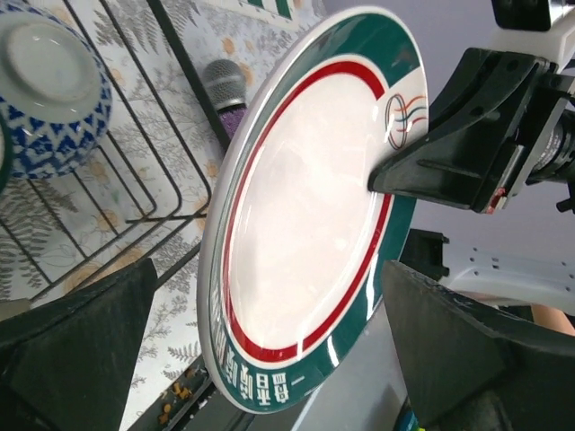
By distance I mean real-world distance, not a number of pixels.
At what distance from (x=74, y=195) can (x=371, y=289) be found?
0.784ft

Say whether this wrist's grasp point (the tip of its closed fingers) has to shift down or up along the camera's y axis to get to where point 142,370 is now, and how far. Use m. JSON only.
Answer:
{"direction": "down", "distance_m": 0.111}

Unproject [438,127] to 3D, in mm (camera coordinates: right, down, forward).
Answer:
(97, -57, 253)

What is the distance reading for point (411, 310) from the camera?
0.117 m

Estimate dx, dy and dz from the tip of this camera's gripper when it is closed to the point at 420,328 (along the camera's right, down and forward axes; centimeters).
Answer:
(4.6, 1.2, -3.9)

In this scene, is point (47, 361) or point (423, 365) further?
point (423, 365)

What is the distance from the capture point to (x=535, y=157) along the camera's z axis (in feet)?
0.846

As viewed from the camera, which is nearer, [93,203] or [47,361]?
[47,361]

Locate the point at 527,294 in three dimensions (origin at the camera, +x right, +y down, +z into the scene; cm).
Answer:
(30.7, 10.2, 50.2)

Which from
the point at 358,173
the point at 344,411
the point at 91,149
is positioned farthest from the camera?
the point at 344,411

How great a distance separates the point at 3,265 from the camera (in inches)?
9.91

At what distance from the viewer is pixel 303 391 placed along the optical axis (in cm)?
21.5

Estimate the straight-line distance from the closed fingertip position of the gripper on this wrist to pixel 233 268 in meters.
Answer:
0.018

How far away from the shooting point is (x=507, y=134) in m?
0.250

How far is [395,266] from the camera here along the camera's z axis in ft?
0.441

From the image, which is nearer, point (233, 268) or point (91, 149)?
point (233, 268)

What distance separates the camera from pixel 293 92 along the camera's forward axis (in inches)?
5.97

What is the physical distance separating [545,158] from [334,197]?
0.163m

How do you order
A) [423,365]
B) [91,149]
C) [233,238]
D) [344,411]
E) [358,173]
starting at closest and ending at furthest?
[423,365] < [233,238] < [358,173] < [91,149] < [344,411]

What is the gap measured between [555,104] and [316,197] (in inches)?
6.37

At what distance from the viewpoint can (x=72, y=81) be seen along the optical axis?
0.771 feet

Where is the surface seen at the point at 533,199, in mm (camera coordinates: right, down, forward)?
(460, -29, 739)

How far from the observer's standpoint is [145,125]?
0.365m

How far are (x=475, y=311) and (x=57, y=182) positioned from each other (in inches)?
11.84

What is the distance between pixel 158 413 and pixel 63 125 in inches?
9.75

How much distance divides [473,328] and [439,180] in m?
0.202

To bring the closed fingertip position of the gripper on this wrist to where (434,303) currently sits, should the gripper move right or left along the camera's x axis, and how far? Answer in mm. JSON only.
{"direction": "right", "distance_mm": 47}
